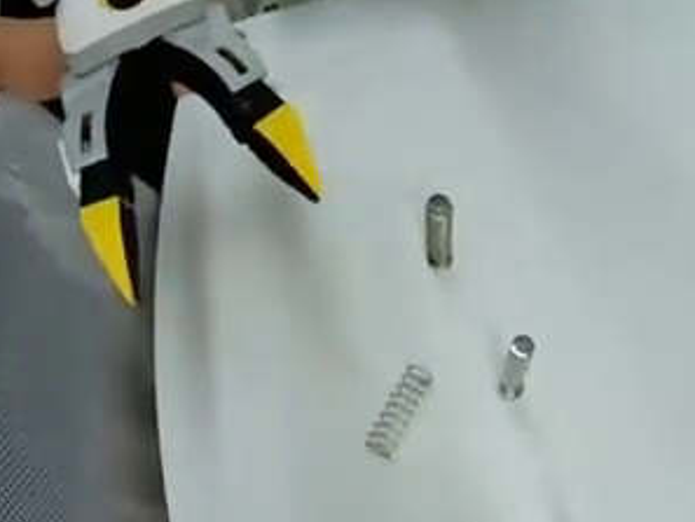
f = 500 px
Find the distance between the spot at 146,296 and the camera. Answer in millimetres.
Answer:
approx. 364mm
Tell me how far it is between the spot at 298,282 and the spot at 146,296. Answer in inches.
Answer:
approx. 5.2in
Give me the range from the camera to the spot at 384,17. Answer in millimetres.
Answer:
approx. 521mm
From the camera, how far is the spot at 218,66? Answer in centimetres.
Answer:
approx. 23.2cm
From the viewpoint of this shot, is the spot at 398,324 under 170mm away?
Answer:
nope
